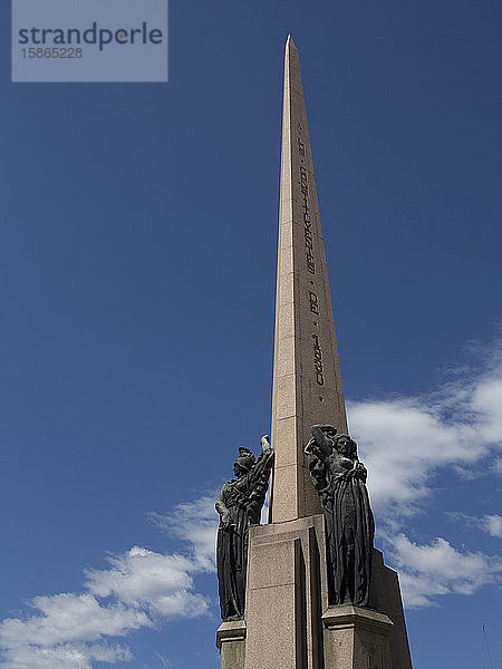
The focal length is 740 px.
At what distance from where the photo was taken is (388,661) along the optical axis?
1115cm

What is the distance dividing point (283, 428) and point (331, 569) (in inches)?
110

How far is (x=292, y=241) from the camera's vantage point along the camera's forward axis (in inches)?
606

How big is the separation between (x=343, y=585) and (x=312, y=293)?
20.0 feet

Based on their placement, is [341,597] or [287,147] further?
[287,147]

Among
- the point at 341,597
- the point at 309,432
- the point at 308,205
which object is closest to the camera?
the point at 341,597

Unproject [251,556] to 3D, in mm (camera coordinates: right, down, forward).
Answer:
(9, 3622, 12055)

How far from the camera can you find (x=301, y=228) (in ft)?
52.0

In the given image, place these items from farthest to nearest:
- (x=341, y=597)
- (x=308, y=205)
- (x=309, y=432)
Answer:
(x=308, y=205) → (x=309, y=432) → (x=341, y=597)

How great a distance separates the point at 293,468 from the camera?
12719 millimetres

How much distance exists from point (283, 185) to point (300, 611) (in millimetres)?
9173

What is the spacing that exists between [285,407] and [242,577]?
3.04 m

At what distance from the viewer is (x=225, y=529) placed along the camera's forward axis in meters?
12.9

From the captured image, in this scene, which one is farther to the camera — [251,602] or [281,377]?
[281,377]

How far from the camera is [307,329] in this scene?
570 inches

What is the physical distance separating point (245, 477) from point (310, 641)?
124 inches

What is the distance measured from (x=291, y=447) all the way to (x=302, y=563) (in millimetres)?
2176

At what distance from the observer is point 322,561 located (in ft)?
37.6

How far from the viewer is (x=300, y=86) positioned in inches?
720

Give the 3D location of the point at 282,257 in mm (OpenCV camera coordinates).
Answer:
(660, -1610, 15383)

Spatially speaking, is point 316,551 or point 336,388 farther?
point 336,388

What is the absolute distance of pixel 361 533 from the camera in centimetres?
1141

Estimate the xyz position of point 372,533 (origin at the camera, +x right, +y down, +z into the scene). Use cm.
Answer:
(189, 312, 1159)
